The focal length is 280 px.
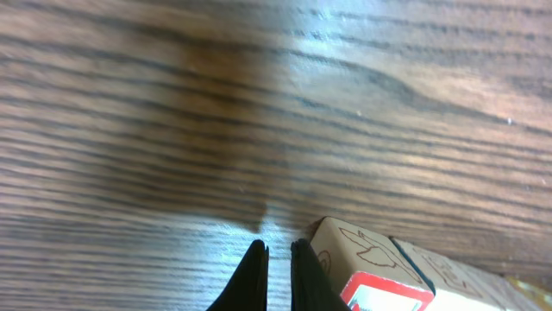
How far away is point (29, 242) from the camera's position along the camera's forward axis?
9.8cm

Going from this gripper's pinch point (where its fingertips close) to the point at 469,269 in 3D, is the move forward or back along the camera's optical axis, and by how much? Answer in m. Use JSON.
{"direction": "forward", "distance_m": 0.021}

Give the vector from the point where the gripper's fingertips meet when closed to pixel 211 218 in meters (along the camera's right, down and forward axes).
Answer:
(-0.023, -0.011, 0.007)

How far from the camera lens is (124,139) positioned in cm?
9.0

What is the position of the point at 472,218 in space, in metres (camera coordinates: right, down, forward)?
(0.080, 0.026, 0.114)

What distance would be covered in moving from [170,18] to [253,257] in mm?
73

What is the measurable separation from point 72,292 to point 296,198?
0.093m

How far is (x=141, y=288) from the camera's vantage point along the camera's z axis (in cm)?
10.8

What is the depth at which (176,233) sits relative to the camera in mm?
103

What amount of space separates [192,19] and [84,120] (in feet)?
0.153

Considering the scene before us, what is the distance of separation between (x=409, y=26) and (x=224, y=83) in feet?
0.201

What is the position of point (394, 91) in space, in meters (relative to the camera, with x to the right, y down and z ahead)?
(0.040, -0.022, 0.094)

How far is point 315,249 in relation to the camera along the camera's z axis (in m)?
0.101

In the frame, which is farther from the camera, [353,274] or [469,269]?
[469,269]

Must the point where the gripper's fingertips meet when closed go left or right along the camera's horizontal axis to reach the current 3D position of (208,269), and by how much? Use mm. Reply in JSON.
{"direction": "left", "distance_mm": 26}

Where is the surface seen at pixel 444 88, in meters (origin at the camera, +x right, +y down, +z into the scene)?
(0.058, -0.023, 0.096)

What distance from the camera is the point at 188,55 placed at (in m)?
0.085

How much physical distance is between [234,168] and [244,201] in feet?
0.044

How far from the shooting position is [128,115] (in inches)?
3.47

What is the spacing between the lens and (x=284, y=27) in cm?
8.5

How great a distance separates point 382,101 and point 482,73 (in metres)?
0.036

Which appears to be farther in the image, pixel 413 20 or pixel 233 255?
pixel 233 255

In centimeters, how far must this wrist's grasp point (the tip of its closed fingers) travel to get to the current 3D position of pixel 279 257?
1.6

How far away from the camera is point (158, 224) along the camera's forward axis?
10.1 cm
